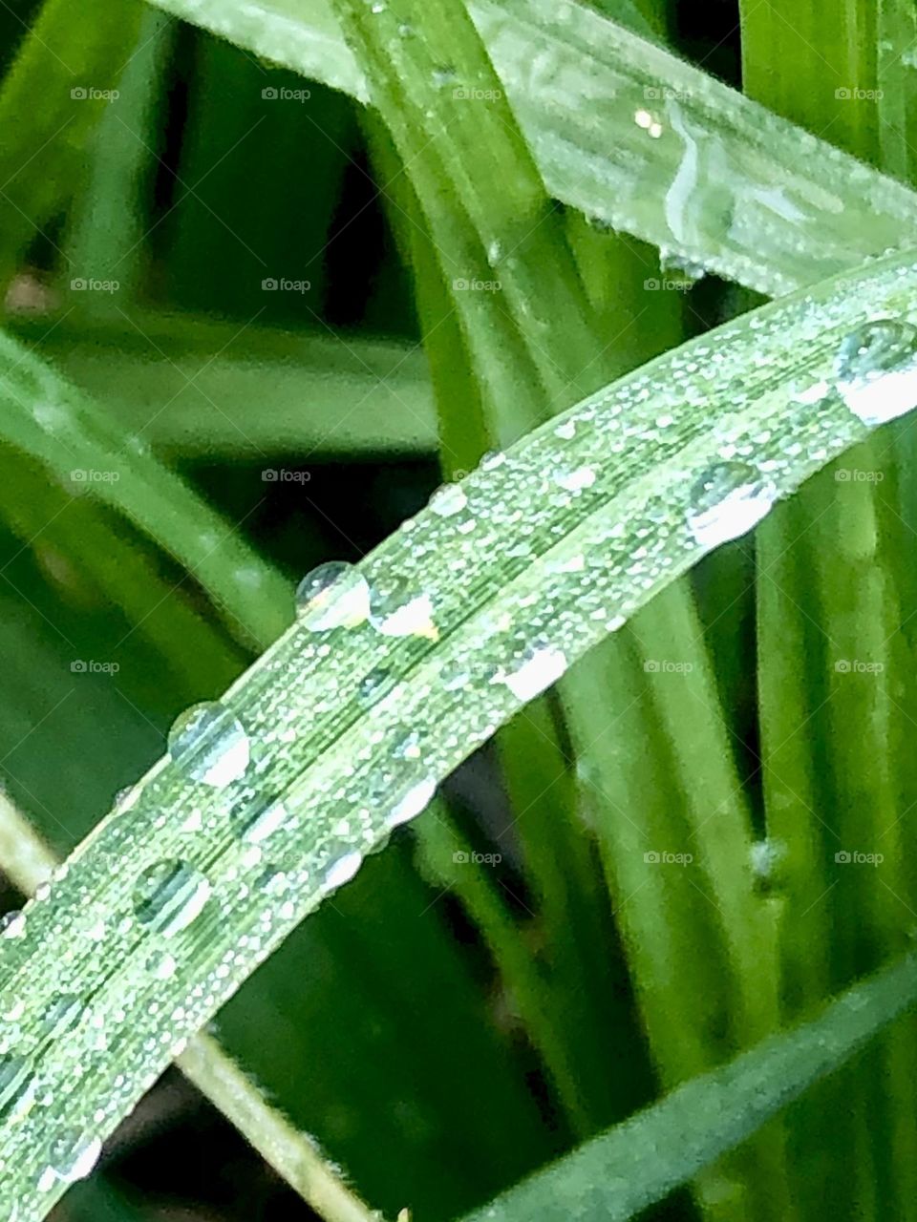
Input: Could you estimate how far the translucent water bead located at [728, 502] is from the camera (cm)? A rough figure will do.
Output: 6 cm
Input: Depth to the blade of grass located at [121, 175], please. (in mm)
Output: 82 mm
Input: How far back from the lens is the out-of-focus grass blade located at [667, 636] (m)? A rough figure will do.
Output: 0.07 m
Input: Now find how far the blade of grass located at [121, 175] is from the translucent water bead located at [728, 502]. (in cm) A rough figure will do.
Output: 4 cm
